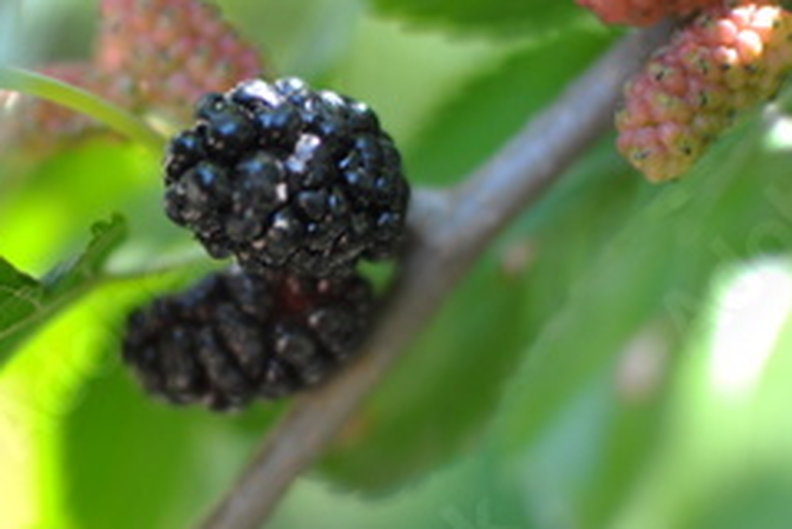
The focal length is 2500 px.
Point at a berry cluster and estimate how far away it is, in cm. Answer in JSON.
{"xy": [277, 241], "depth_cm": 21.0}
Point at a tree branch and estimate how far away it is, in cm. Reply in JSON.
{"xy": [336, 402], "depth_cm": 22.7}
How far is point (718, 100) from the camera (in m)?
0.21
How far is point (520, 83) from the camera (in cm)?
26.0
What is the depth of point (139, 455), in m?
0.28
